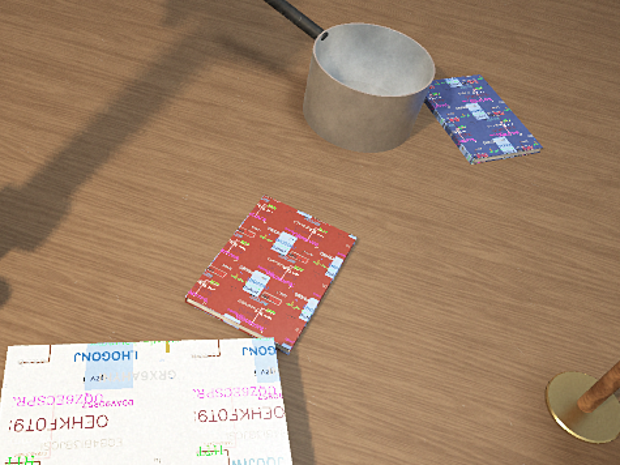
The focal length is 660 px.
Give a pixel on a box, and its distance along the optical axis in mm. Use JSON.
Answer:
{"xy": [139, 440], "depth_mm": 652}

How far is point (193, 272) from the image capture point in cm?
88.0

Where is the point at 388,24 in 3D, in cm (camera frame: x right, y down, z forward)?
(15.7, -42.4, 138.9)

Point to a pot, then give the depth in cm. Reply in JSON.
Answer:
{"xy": [363, 69], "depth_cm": 121.5}

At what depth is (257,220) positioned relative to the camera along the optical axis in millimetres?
947

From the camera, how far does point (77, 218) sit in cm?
90.5

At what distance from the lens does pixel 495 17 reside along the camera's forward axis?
1.48 m

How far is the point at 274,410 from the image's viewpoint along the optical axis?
0.70 metres

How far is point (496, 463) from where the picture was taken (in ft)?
2.54

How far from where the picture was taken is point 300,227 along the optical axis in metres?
0.95

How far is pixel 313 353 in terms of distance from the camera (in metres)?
0.83

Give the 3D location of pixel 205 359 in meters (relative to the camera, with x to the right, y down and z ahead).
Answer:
(-0.118, 0.143, 0.728)

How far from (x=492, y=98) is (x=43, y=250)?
838 mm
